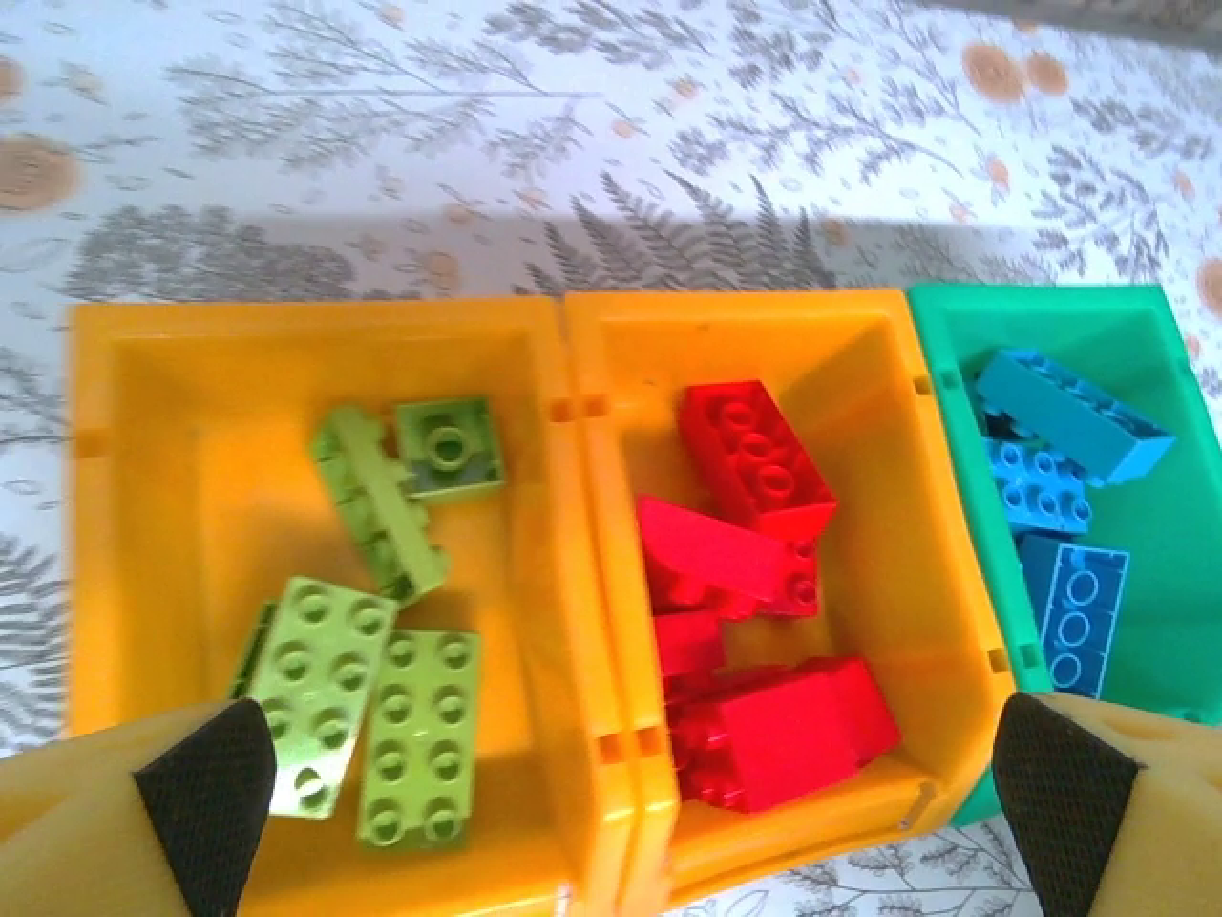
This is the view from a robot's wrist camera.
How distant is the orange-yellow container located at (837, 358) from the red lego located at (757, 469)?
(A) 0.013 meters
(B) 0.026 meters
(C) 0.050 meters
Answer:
(C)
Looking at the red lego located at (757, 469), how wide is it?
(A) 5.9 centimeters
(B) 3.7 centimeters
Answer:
(B)
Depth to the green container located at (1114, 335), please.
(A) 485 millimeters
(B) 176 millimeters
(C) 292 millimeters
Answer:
(C)
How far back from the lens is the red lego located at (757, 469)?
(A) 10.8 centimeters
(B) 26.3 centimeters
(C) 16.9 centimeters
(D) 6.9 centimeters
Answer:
(B)
